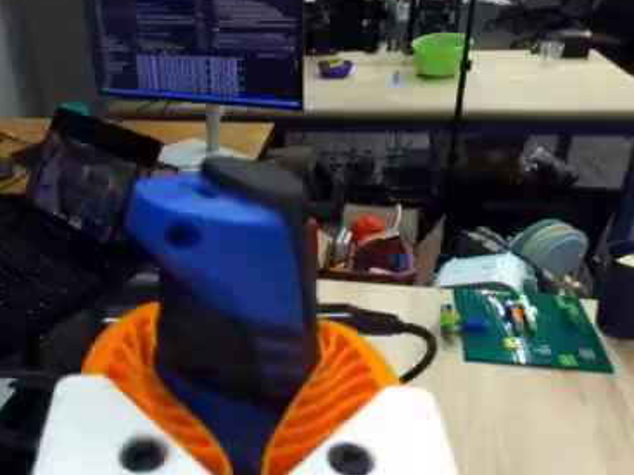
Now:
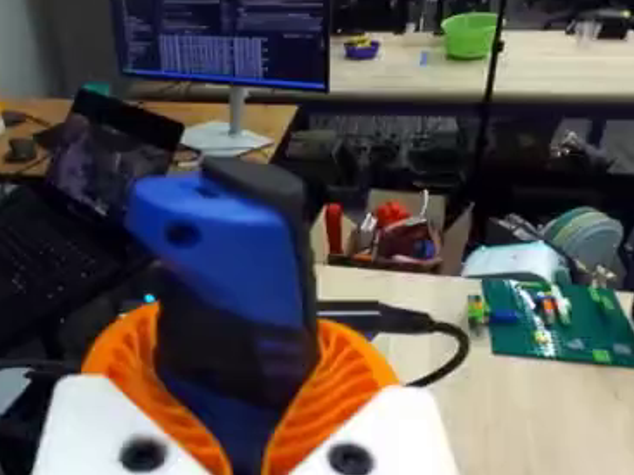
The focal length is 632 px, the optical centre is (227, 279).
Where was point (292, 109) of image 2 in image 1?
[268, 127]
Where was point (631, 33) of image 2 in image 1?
[593, 52]
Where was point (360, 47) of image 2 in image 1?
[333, 66]
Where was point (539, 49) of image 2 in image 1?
[506, 67]
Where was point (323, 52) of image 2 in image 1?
[297, 71]
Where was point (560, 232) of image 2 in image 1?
[527, 243]
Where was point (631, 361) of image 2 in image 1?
[596, 365]
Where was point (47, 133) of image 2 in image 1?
[25, 152]
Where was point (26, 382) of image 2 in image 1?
[11, 392]
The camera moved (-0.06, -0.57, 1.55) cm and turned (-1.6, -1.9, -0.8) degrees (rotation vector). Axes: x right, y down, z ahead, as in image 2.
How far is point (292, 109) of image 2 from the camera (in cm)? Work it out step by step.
Match in image 1: (268, 127)
Lens distortion: small
Without the rotation = (268, 127) rotated by (1.6, 1.9, 0.8) degrees = (292, 108)
Shift in y = 108 − 109 = -1 px, too small to triangulate
Depth by eye ≈ 194.0 cm
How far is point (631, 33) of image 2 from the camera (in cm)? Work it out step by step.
Match in image 1: (593, 52)
Lens distortion: small
Without the rotation = (593, 52) rotated by (1.6, 1.9, 0.8) degrees = (629, 32)
Shift in x = 629 − 631 = -2 px, too small to triangulate
Depth by eye ≈ 264.5 cm
